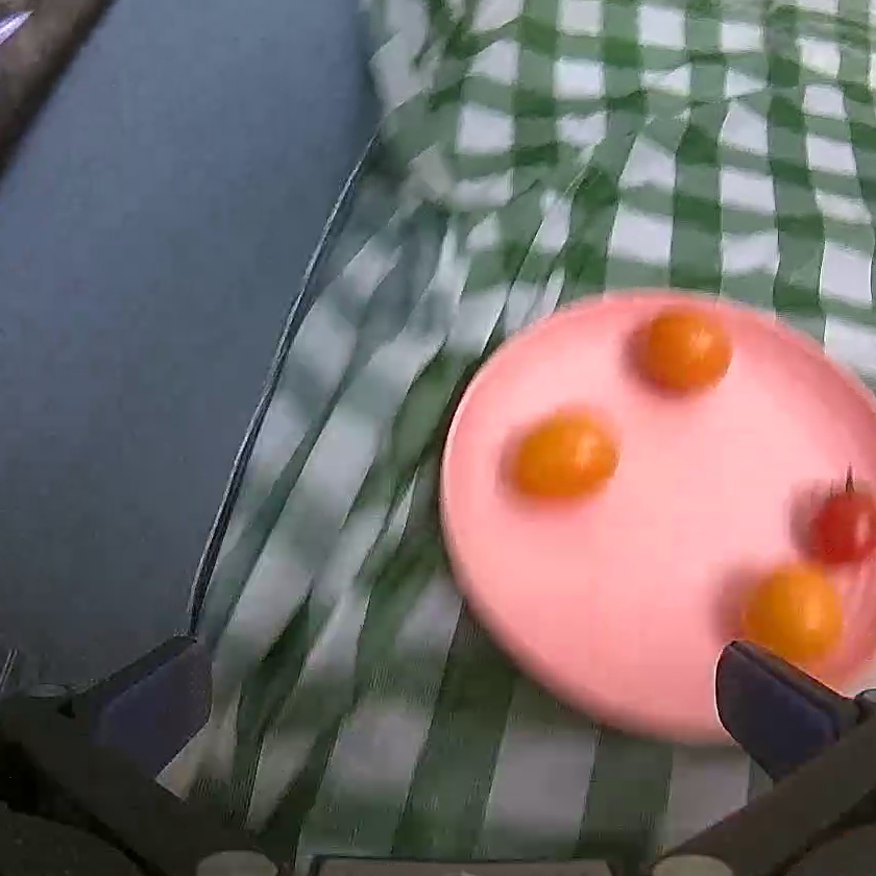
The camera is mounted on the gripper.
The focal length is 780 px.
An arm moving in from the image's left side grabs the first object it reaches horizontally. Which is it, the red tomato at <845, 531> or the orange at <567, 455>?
the orange
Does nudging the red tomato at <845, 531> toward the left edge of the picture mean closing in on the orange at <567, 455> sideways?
yes
